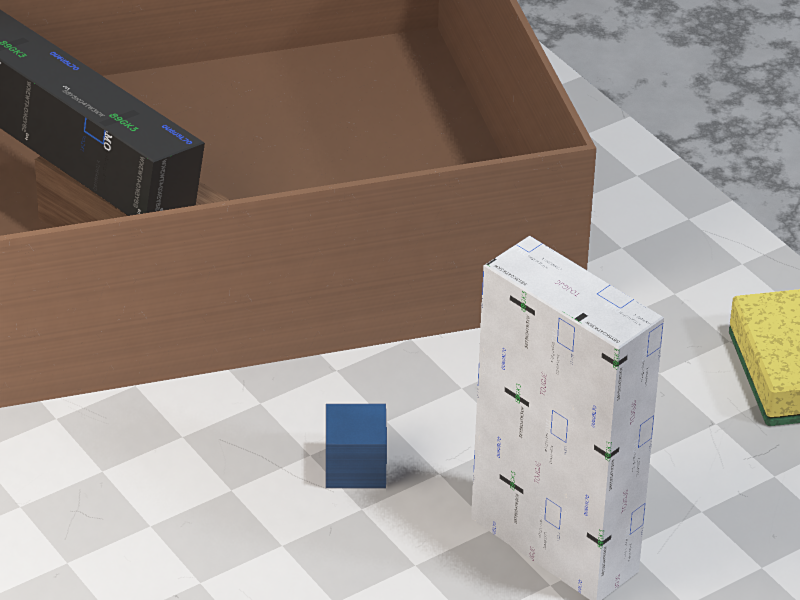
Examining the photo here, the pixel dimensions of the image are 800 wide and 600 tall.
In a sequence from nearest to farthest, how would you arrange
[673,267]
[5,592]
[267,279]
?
[5,592]
[267,279]
[673,267]

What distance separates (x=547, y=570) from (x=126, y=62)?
513 mm

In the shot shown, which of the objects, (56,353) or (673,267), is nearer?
(56,353)

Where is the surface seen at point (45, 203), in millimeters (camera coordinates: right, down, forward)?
(-213, -58, 1859)

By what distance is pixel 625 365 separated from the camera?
1534 mm

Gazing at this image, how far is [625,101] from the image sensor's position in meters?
3.240

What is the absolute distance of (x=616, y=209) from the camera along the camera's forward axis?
74.64 inches

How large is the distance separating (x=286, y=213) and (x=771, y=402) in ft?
0.959

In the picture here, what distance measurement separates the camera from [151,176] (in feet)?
5.791

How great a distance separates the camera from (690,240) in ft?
6.149

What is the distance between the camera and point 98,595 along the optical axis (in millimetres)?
1634

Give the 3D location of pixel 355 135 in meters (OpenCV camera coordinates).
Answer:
(-0.028, -0.104, 1.943)

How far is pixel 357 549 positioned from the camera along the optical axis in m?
1.664

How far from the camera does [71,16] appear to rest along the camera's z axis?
1.951 meters

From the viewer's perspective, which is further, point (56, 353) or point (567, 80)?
point (567, 80)

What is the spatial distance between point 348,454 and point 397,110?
0.349 m

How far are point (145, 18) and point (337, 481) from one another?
1.343 ft
